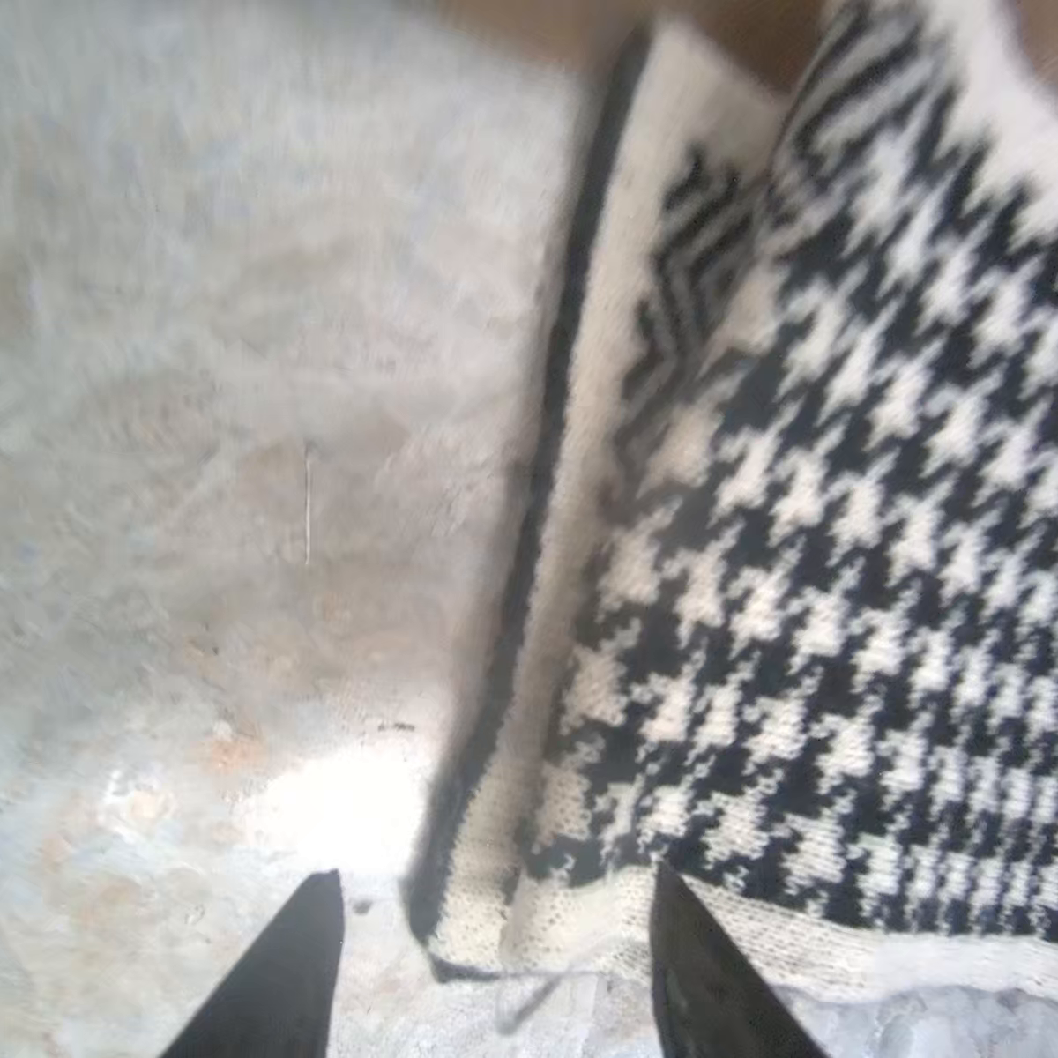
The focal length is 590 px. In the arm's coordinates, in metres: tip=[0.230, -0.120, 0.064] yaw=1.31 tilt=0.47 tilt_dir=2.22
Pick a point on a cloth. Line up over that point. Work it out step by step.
Cloth: pixel (936, 600)
Going straight down, the gripper lands at: (445, 740)
Offset right in the picture ≈ 0.136 m
Offset up in the picture ≈ 0.026 m
Picture right, in the arm's axes = (cos(yaw), sin(yaw)) = (cos(1.31), sin(1.31)) = (0.258, 0.966)
Picture up, in the arm's axes = (-sin(yaw), cos(yaw)) = (-0.966, 0.258)
Move = offset right × picture right + offset up × picture up = 0.136 × (0.258, 0.966) + 0.026 × (-0.966, 0.258) = (0.010, 0.138) m
Goal = tip + move = (0.230, -0.120) + (0.010, 0.138) = (0.240, 0.018) m
Length of the move = √(0.010² + 0.138²) = 0.138 m
Already lined up (within 0.02 m)? 0.138 ≥ 0.02, so no
